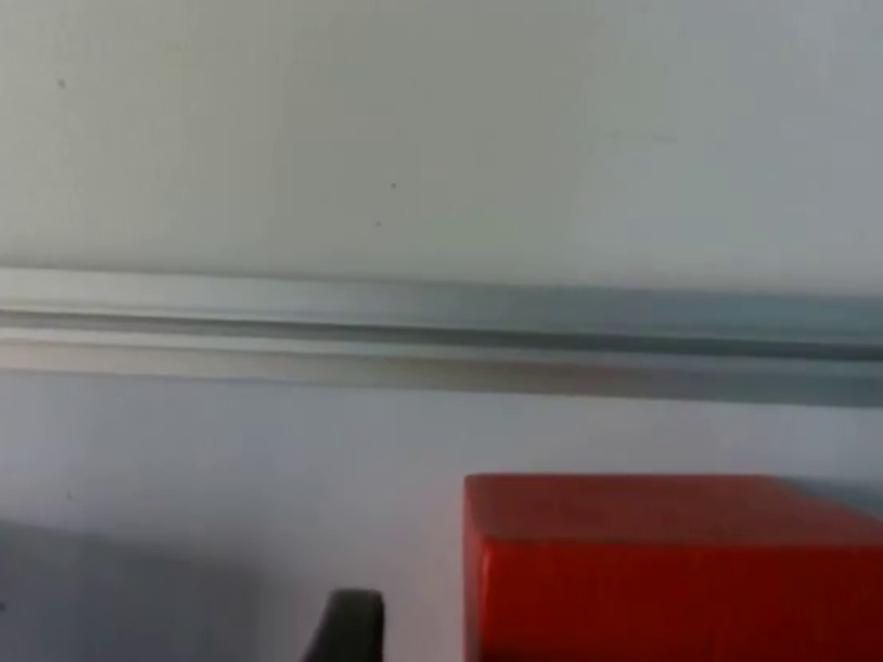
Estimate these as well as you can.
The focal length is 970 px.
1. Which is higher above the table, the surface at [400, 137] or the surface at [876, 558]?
surface at [876, 558]
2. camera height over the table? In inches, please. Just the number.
6
